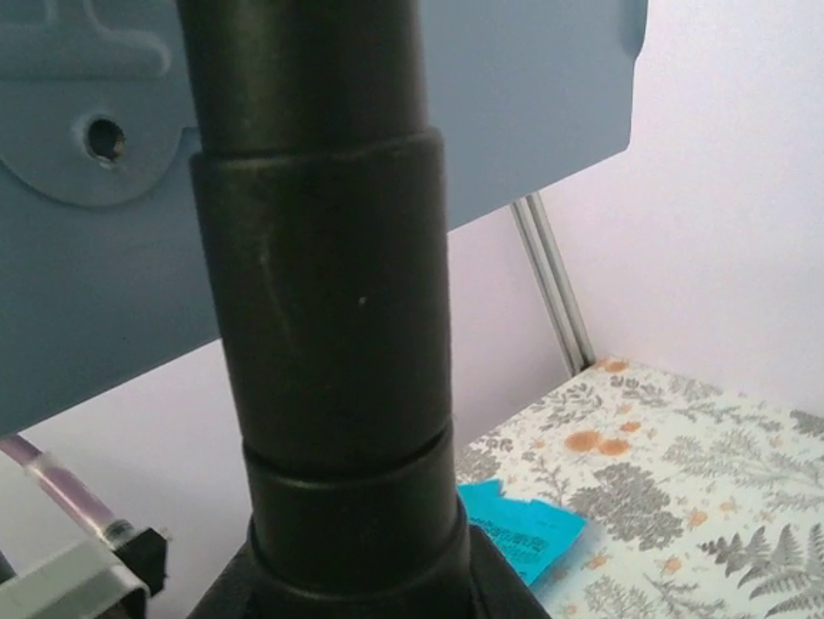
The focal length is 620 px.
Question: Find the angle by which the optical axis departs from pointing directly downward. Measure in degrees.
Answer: 72

